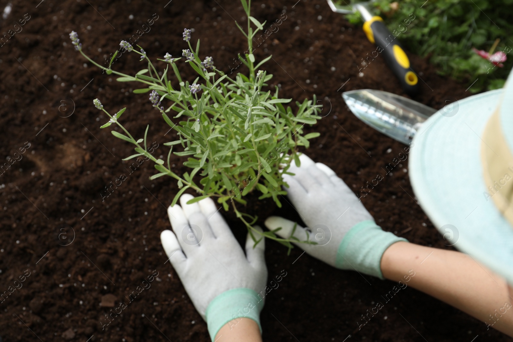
the garden trowel at [388, 112] distance from lens (metres) ... 0.727
est. distance the trowel handle at [392, 54] to the green glove cuff at [365, 248] (metres) ... 0.315
the pink flower at [492, 57] range from camera (metres) ... 0.760
depth at the spot at pixel [375, 127] (metres) ... 0.732
sensor-to-trowel handle at [392, 54] distance (metres) ... 0.752
camera depth of the gardening glove at [332, 220] (metres) ... 0.686
